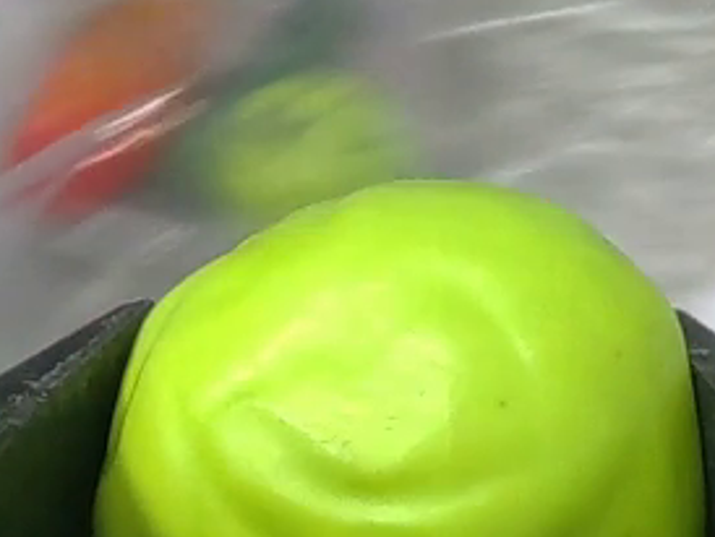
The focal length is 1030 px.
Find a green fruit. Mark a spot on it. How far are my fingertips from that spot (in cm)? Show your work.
Where the fingertips would meet: pixel (398, 336), depth ≈ 14.9 cm
Green fruit: pixel (400, 507), depth ≈ 9.6 cm
Forward = object depth − fingertip depth = 9.6 − 14.9 = -5.3 cm
Right of the fingertips ≈ 0.2 cm
Down from the fingertips ≈ 1.0 cm
Straight-line distance = √(forward² + right² + down²) = √((-5.3)² + 0.2² + 1.0²) = 5.4 cm
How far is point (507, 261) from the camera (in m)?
0.11
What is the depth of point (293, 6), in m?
0.47
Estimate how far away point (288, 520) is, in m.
0.10
